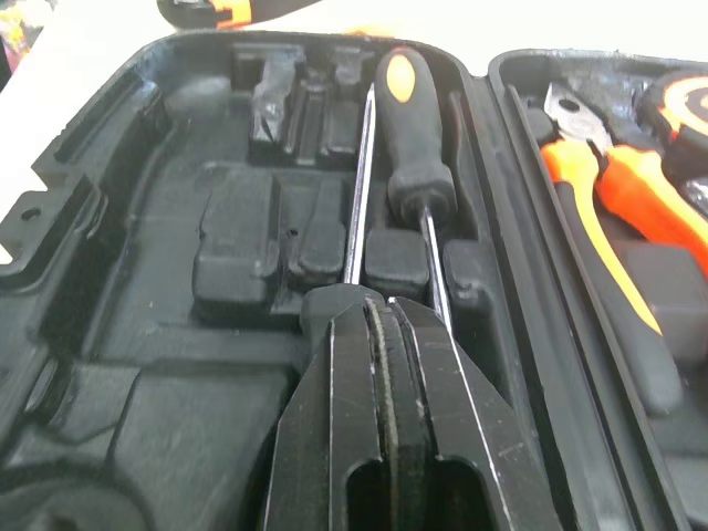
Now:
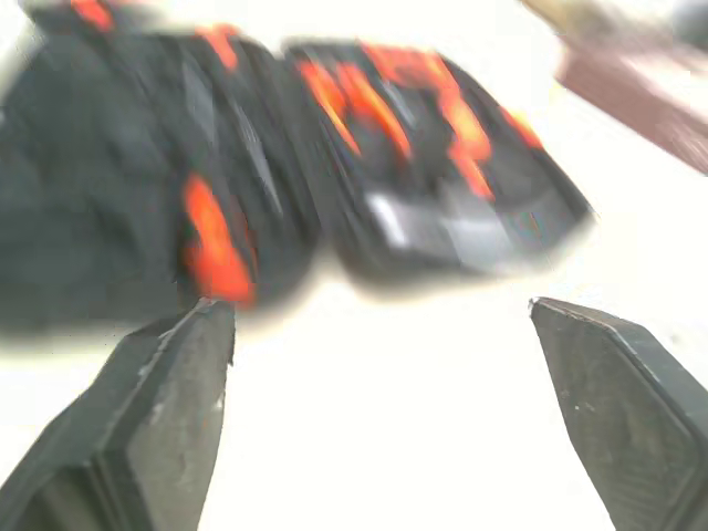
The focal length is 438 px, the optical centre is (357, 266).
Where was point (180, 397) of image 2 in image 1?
on the gripper
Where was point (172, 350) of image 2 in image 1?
on the gripper
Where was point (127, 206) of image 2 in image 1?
[179, 484]
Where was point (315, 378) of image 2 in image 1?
out of view
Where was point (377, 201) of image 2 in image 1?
out of view
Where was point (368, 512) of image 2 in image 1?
out of view
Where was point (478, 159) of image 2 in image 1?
out of view
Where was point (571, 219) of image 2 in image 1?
out of view
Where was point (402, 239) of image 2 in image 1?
out of view
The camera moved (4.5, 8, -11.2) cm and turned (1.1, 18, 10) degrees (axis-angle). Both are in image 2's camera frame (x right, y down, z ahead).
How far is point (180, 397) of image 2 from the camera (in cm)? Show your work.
Same point in image 1: it moves with the camera, so can't triangulate
Depth ≈ 6.5 cm
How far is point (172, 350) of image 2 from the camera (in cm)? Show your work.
Same point in image 1: it moves with the camera, so can't triangulate
Depth ≈ 6.7 cm
